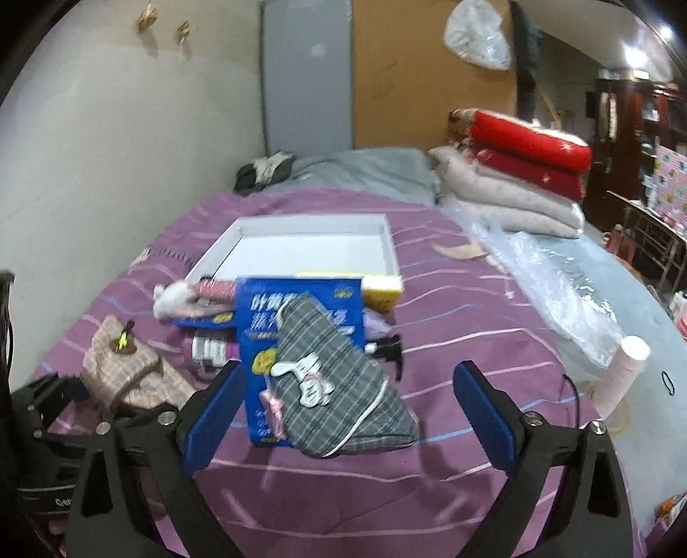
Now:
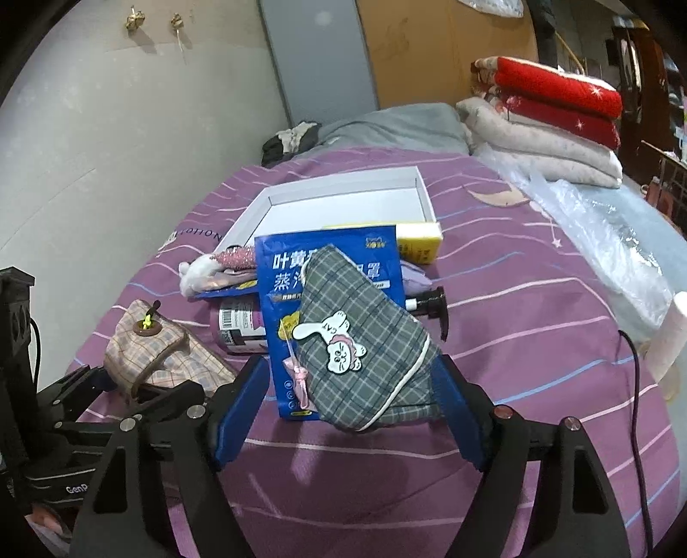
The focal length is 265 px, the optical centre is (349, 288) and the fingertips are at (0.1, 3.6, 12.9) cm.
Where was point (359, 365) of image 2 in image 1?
[327, 400]
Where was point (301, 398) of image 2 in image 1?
[276, 426]
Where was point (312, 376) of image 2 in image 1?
[286, 408]
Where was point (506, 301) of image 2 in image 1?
[457, 348]
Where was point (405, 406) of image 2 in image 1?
[365, 436]
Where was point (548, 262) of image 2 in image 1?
[498, 313]
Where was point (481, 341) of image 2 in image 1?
[433, 382]
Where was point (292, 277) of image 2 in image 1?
[268, 318]
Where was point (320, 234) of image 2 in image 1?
[296, 281]
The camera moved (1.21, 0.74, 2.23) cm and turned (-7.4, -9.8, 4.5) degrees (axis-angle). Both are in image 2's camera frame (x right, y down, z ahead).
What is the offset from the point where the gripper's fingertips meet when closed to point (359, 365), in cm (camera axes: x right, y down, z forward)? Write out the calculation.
In image 1: (327, 400)
Lens distortion: too large to triangulate
Estimated depth ≈ 12.8 cm
Right of the camera ≈ 0.5 cm
Down from the camera ≈ 3.9 cm
Offset = (right, down, depth) − fingertips = (0.5, 3.9, 12.8) − (0.1, 3.6, 12.9) = (0.4, 0.3, -0.1) cm
Between the fingers? yes
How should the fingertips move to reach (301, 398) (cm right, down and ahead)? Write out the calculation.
In image 1: (276, 426)
Lens distortion: too large to triangulate
Estimated depth ≈ 14.8 cm
Right of the camera ≈ -2.9 cm
Down from the camera ≈ 6.6 cm
Offset = (right, down, depth) − fingertips = (-2.9, 6.6, 14.8) − (0.1, 3.6, 12.9) = (-3.0, 3.0, 1.9) cm
Between the fingers? no
